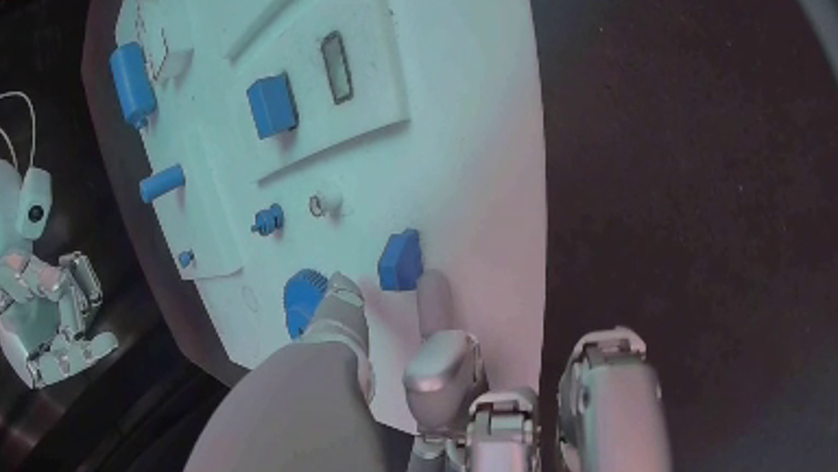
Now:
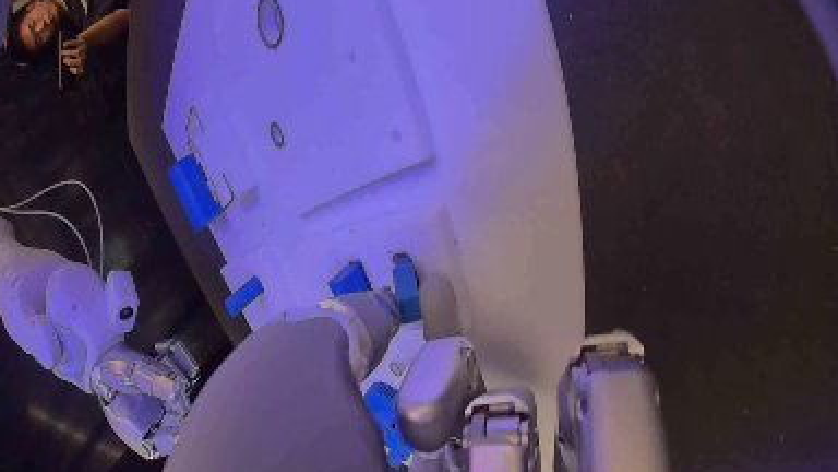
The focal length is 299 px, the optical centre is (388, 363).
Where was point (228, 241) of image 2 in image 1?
[156, 142]
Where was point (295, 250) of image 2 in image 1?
[220, 110]
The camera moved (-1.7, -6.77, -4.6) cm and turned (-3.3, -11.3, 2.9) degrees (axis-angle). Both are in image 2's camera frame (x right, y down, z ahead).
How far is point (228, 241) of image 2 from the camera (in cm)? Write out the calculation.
Same point in image 1: (156, 142)
Lens distortion: too large to triangulate
Depth by eye ≈ 28.0 cm
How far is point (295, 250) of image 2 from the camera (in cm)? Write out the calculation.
Same point in image 1: (220, 110)
Lens distortion: too large to triangulate
Depth by eye ≈ 20.3 cm
